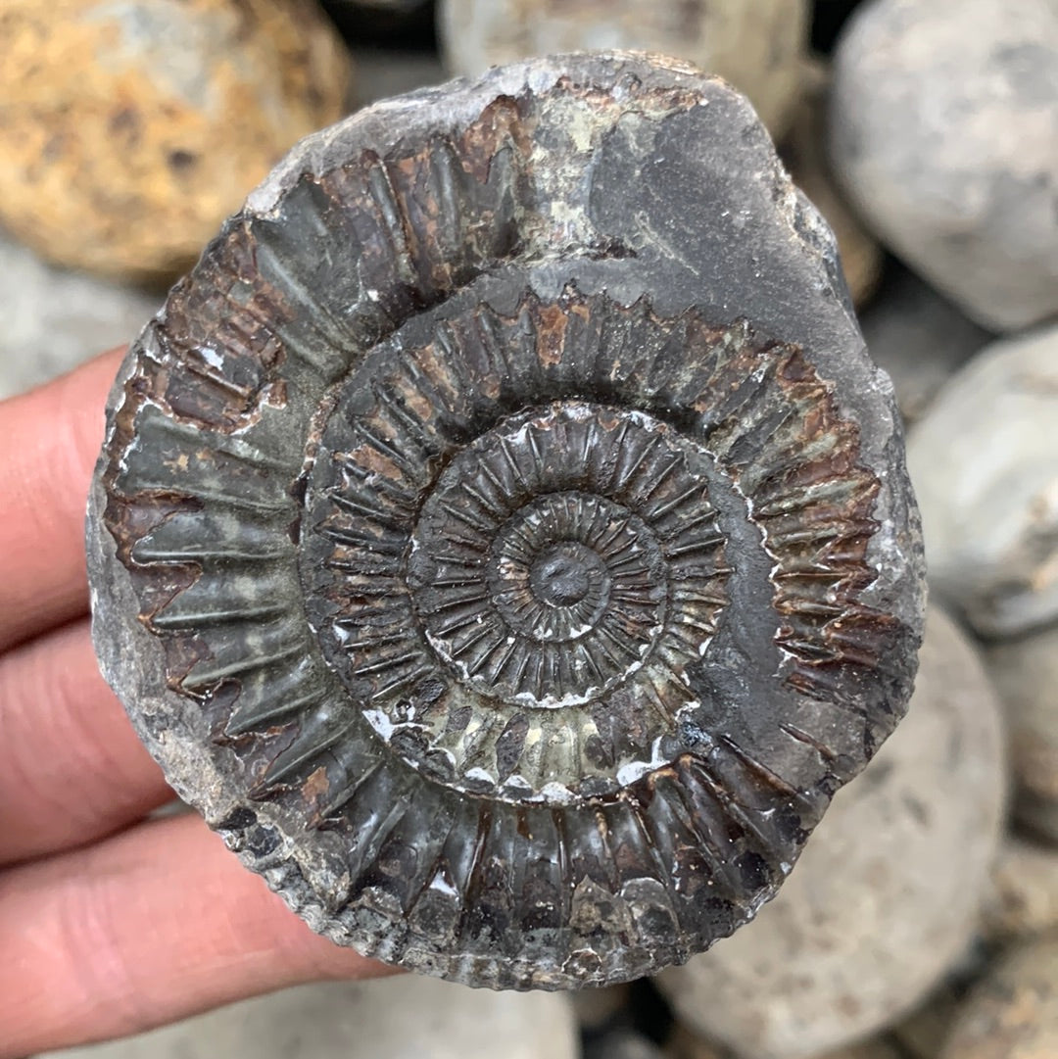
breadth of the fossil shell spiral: 6.1 cm
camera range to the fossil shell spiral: 12.1 cm
